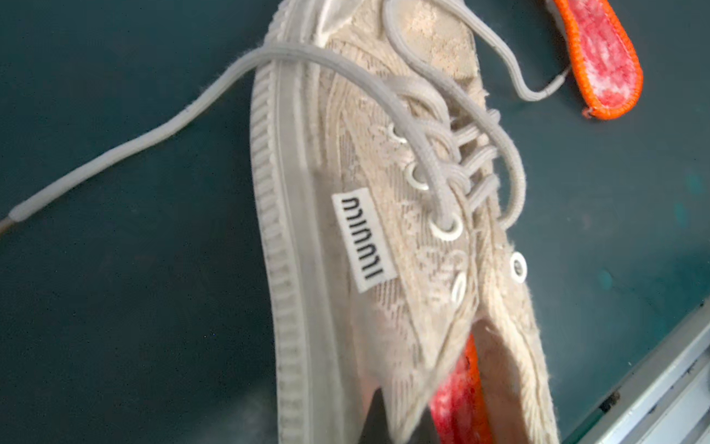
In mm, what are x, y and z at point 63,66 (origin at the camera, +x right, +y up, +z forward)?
(-119, 61, 165)

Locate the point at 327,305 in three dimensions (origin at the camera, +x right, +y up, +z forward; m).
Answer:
(-0.007, -0.022, 0.109)

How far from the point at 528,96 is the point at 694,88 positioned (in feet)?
0.536

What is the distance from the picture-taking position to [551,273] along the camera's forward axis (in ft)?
0.672

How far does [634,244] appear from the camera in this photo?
0.724 feet

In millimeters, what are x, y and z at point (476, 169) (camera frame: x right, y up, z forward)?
(42, 17, 121)

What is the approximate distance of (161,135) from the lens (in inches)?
6.65

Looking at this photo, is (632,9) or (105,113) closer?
(105,113)

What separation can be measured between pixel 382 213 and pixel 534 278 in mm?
140

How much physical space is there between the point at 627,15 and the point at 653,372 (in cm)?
23.4

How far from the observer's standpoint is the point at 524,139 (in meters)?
0.210

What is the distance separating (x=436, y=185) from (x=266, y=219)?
56 mm

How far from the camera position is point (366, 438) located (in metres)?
0.079

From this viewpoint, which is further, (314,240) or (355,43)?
(355,43)

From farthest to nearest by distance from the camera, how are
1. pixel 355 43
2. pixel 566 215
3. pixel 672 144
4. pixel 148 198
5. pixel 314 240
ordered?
pixel 672 144 → pixel 566 215 → pixel 148 198 → pixel 355 43 → pixel 314 240

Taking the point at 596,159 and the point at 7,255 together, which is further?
the point at 596,159

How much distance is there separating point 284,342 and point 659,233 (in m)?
0.255

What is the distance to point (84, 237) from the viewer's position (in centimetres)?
16.0

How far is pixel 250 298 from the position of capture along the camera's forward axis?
170 millimetres

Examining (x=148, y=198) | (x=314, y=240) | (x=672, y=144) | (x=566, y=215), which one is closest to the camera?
(x=314, y=240)

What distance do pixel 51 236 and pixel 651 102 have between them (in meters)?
0.350

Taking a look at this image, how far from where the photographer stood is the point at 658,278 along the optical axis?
222mm

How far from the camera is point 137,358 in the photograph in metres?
0.159
